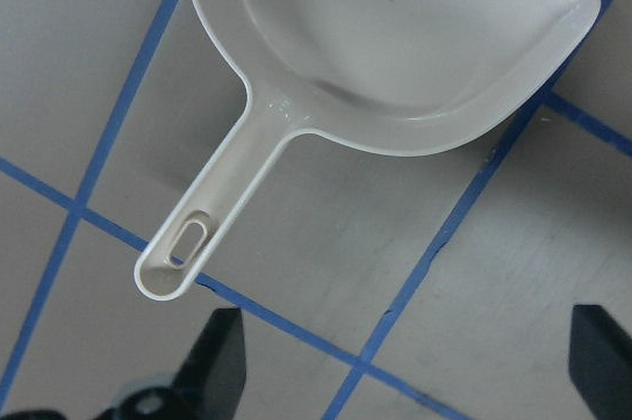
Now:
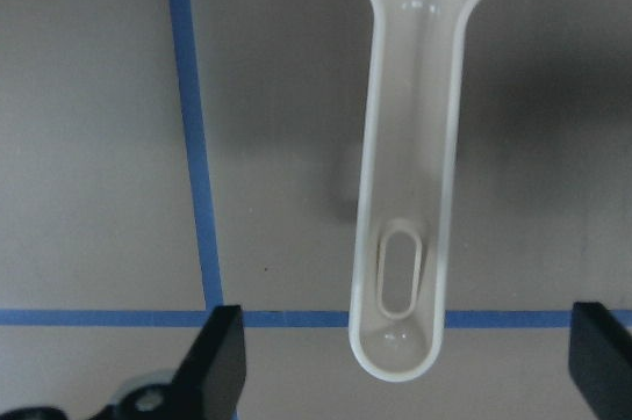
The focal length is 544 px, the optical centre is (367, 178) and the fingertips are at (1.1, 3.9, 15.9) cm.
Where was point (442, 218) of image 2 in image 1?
[221, 228]
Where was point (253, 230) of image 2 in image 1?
[133, 170]
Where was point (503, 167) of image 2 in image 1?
[303, 221]
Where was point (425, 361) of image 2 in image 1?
[170, 295]
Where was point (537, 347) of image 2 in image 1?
[271, 338]
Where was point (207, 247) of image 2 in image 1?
[97, 162]
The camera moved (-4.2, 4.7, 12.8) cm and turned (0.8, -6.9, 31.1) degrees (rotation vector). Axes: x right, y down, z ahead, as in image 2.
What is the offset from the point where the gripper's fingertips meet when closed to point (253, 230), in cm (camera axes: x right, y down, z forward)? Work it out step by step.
In image 1: (133, 170)
Lens distortion: small
Corrected for the turn = (133, 170) rotated by (-0.8, 6.9, -31.1) degrees = (234, 278)
Shift in y = 278 - 230 = 48 px
Pixels from centre = 278 - 178 = 100 px
Depth = (focal length · move down - pixels from centre · move ahead) / shift = (544 · 4.7 - 100 · 12.8) / 48 = (2556.8 - 1280) / 48 = 1276.8 / 48 = 26.6 cm
Right of the camera = (x - centre x) · depth / focal length = (253 - 367) · 26.6 / 544 = -5.6 cm
Down from the camera = (y - centre y) · depth / focal length = (230 - 178) · 26.6 / 544 = 2.5 cm
Offset = (right, down, depth) - fingertips = (-5.6, 2.5, 26.6) - (1.1, 3.9, 15.9) = (-6.7, -1.4, 10.7) cm
Between the fingers? no
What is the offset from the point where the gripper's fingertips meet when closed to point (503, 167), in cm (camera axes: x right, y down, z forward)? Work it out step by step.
In image 1: (303, 221)
Lens distortion: small
Corrected for the turn = (303, 221) rotated by (-0.8, 6.9, -31.1) degrees = (399, 238)
Shift in x = 399 - 503 = -104 px
Pixels from centre = 399 - 367 = 32 px
Depth = (focal length · move right - pixels from centre · move ahead) / shift = (544 · (-4.2) - 32 · 12.8) / (-104) = (-2284.8 - 409.6) / (-104) = -2694.4 / (-104) = 25.9 cm
Right of the camera = (x - centre x) · depth / focal length = (503 - 367) · 25.9 / 544 = 6.5 cm
Down from the camera = (y - centre y) · depth / focal length = (167 - 178) · 25.9 / 544 = -0.5 cm
Offset = (right, down, depth) - fingertips = (6.5, -0.5, 25.9) - (1.1, 3.9, 15.9) = (5.4, -4.4, 10.0) cm
Between the fingers? no
